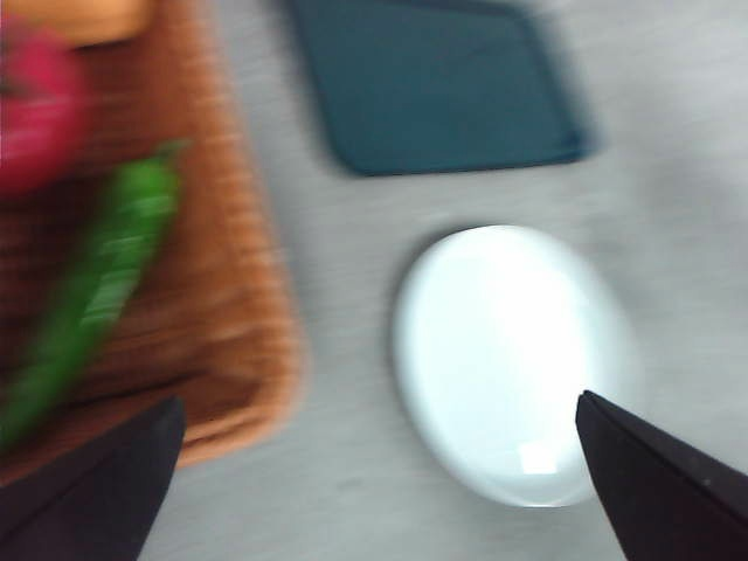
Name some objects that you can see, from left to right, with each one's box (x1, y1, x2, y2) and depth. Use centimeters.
brown basket: [0, 0, 302, 484]; 25.9 cm
red tomato: [0, 18, 88, 195]; 21.8 cm
dark teal tray: [288, 0, 589, 175]; 39.7 cm
white plate: [394, 226, 643, 506]; 36.9 cm

